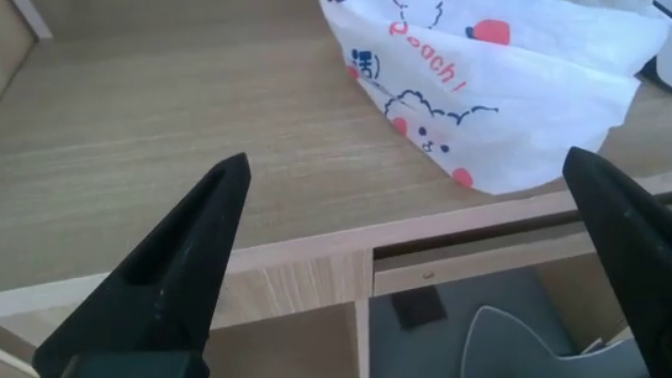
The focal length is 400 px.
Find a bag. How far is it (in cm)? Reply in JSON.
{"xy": [495, 71], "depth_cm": 26.8}
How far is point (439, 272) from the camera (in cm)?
39.1
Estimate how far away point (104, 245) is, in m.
0.27
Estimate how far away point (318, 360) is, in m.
0.77
